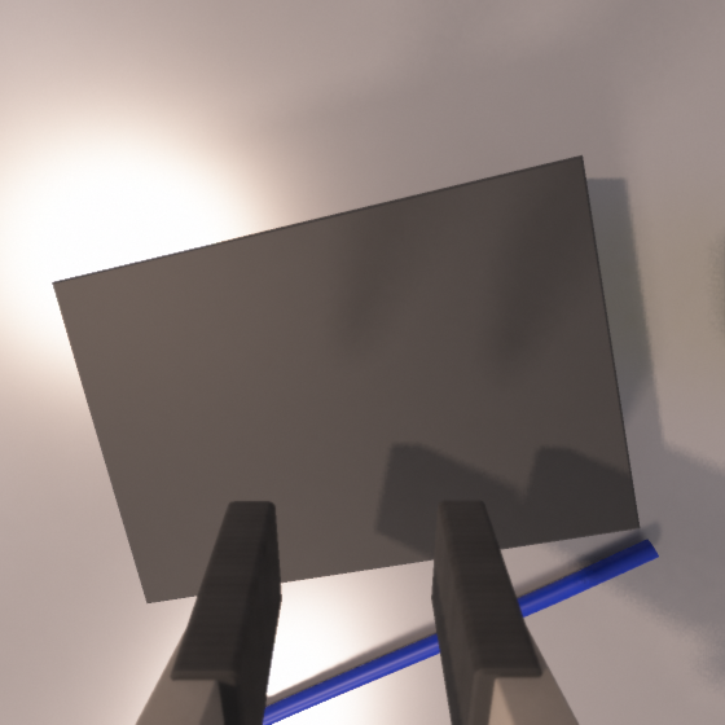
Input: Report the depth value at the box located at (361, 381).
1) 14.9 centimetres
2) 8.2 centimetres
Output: 1
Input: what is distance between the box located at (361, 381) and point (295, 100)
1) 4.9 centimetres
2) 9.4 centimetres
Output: 2
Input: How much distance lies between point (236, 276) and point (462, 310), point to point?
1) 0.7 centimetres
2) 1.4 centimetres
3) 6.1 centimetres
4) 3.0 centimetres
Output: 3
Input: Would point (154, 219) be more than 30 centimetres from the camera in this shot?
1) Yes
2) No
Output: 2
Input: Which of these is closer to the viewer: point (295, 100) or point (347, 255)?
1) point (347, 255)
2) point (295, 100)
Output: 1
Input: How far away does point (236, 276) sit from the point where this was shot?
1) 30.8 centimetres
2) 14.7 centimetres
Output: 2
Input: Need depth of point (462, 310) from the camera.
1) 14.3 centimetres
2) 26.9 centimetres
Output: 1
